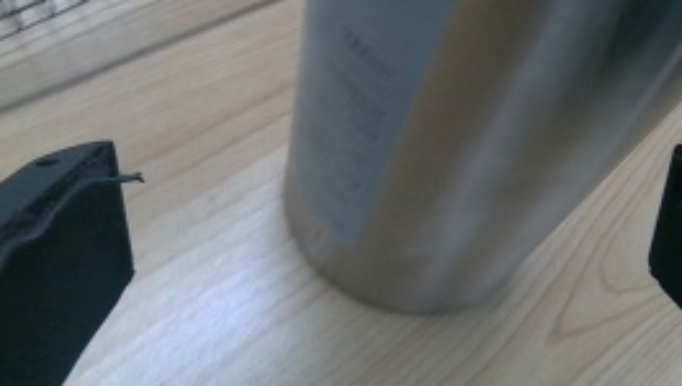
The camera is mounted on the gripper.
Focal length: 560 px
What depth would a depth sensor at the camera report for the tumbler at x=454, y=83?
0.099 m

